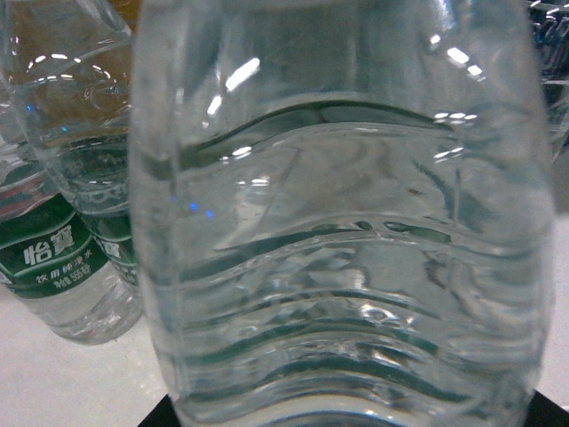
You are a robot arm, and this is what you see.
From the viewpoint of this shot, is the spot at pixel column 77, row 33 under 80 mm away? nope
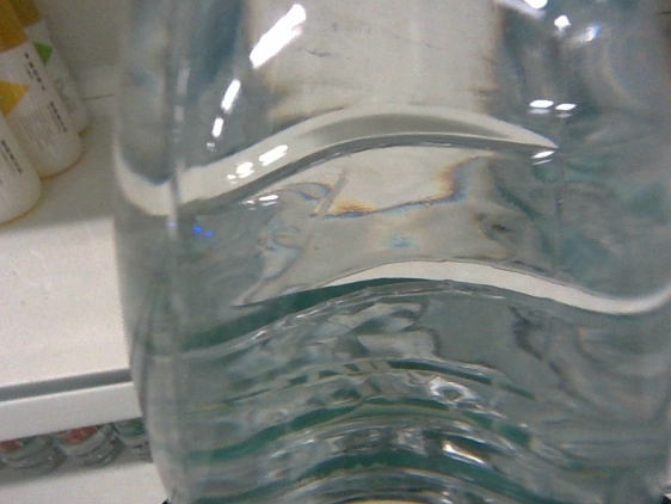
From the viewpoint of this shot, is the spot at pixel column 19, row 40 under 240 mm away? nope
